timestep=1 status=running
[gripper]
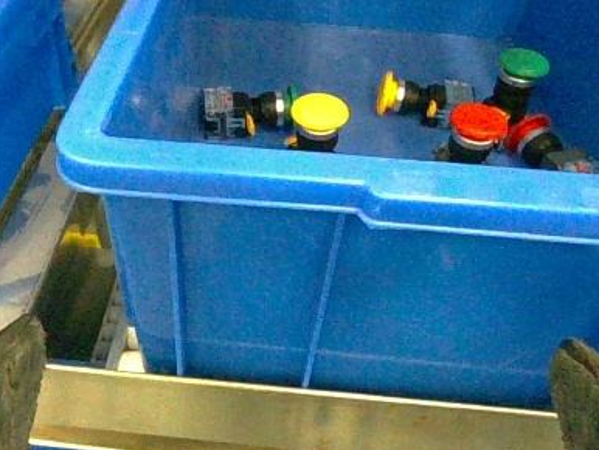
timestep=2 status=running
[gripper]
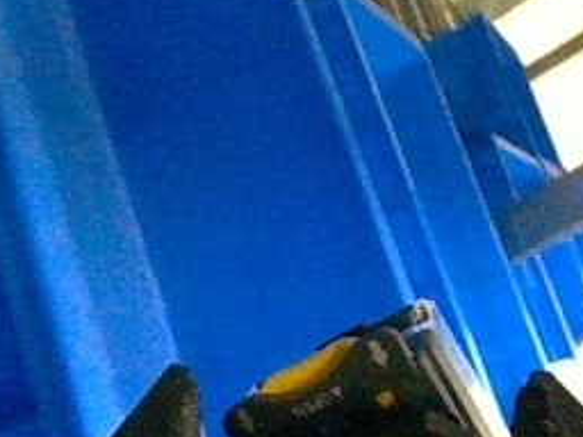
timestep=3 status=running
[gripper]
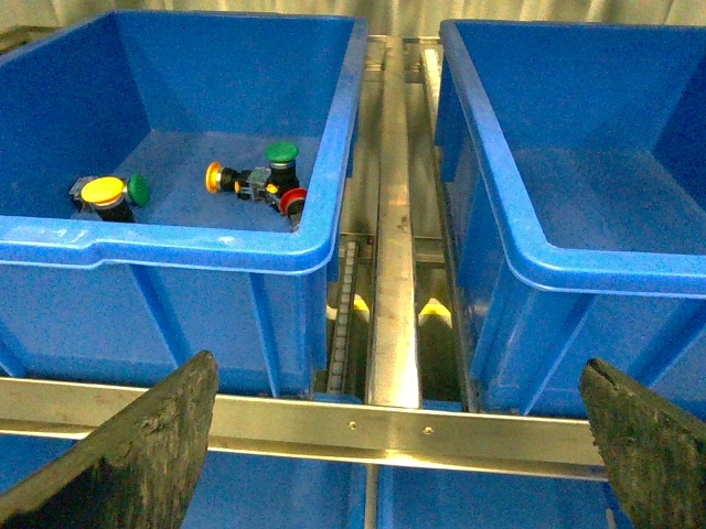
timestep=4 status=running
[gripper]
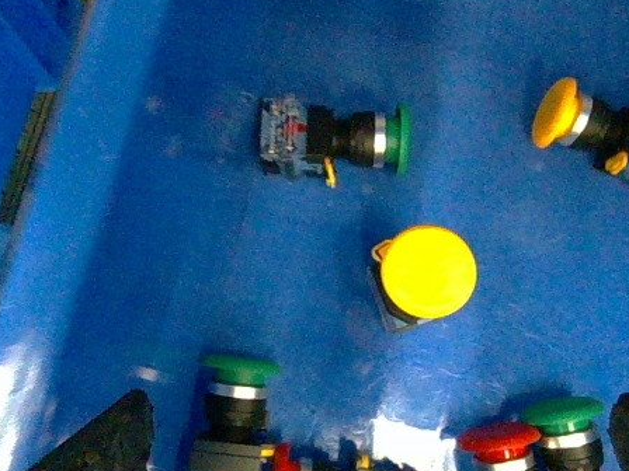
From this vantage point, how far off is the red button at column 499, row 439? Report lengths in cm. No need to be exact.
Maybe 23cm.
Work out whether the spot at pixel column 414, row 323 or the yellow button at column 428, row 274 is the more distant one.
My answer is the spot at pixel column 414, row 323.
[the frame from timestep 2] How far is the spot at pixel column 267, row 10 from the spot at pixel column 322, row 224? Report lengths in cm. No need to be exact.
Roughly 15cm in a straight line.
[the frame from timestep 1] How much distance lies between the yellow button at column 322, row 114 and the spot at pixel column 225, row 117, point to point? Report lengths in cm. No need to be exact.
Just about 11cm.
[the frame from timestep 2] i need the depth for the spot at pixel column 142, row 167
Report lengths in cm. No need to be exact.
About 61cm.
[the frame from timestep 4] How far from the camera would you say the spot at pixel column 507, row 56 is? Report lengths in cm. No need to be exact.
Maybe 31cm.
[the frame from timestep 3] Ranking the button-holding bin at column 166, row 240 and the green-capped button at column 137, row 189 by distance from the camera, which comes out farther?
My answer is the green-capped button.
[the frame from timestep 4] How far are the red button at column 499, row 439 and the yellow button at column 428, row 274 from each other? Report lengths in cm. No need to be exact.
Looks like 8cm.
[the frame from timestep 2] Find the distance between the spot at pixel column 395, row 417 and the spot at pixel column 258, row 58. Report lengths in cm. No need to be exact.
About 51cm.
